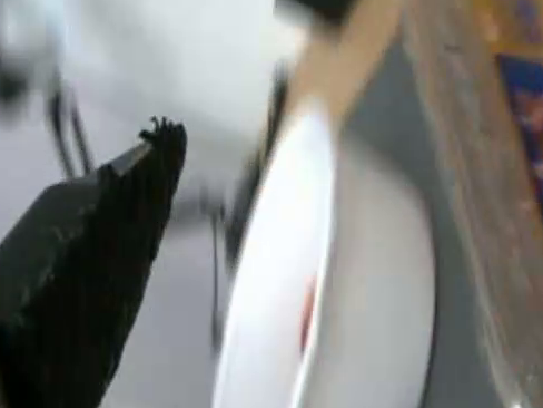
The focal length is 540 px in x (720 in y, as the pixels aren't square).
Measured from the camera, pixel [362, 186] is 34 centimetres away.
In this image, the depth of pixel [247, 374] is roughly 49 centimetres.
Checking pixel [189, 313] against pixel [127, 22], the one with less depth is pixel [127, 22].
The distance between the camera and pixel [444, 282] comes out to 34 centimetres.
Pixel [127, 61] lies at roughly 103 centimetres from the camera.
